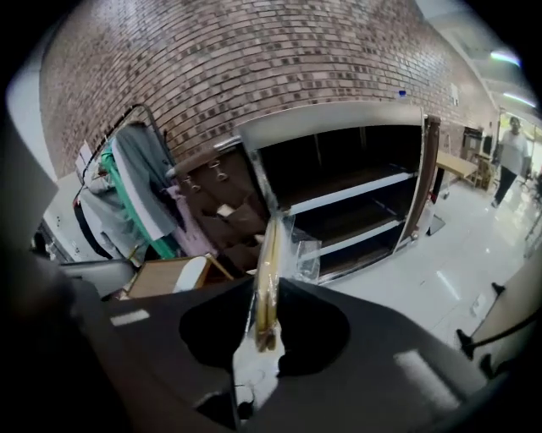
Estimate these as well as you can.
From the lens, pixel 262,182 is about 36.9 centimetres away.
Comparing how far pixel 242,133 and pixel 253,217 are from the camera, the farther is pixel 253,217.
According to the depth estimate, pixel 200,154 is 31.2 centimetres from the camera.
